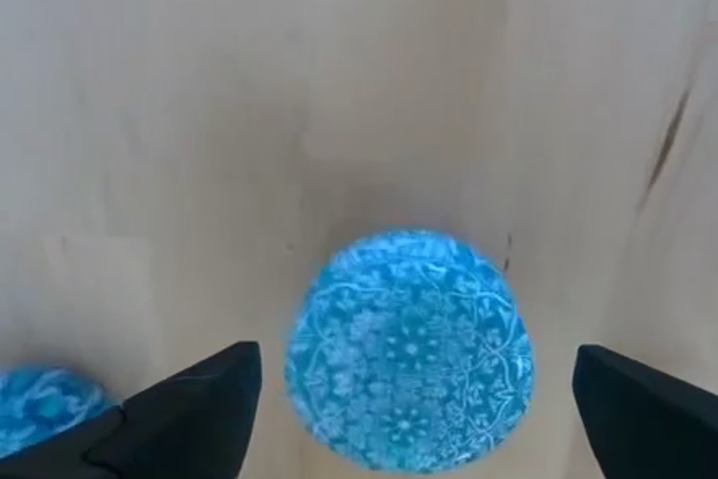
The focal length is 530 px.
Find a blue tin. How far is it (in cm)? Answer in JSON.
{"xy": [411, 349], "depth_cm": 10.8}
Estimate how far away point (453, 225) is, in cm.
15.2
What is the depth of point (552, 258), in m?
0.155
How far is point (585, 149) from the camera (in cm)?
14.2
